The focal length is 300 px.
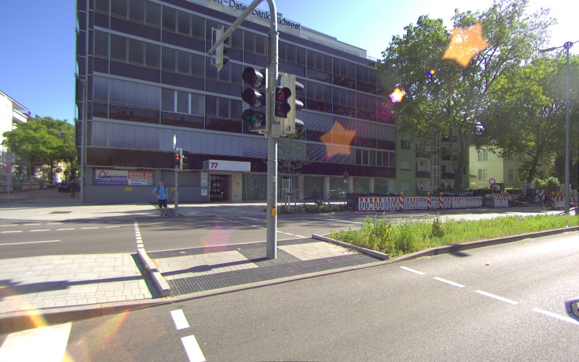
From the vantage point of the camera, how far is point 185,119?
83.9ft

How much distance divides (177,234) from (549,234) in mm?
11431

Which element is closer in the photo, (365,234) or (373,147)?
(365,234)

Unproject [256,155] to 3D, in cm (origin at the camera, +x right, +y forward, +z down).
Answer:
(-339, 2886, -258)

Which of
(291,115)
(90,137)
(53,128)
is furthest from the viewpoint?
(53,128)

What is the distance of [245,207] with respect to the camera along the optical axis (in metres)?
21.5

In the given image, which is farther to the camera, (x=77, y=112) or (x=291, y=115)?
(x=77, y=112)

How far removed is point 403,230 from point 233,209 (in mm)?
13826

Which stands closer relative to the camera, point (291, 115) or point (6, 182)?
point (291, 115)

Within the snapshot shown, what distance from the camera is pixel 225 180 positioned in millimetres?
30184

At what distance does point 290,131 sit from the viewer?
5791 mm

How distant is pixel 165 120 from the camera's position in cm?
2476

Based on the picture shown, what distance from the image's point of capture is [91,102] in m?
22.1

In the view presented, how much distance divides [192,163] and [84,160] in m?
7.75

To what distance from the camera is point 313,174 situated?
3298 centimetres

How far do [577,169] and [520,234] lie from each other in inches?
2749

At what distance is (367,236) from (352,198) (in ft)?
52.7

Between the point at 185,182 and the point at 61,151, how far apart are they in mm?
44051

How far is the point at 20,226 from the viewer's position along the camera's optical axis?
1078cm

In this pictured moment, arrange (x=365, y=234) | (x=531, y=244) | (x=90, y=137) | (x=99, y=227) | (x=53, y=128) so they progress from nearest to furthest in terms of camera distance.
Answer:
(x=365, y=234)
(x=531, y=244)
(x=99, y=227)
(x=90, y=137)
(x=53, y=128)

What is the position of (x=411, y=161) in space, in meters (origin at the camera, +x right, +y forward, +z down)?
(16.94, 42.06, -2.89)

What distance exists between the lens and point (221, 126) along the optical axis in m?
27.3

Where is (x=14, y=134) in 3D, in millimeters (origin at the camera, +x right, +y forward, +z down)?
(-46571, 49952, -7811)
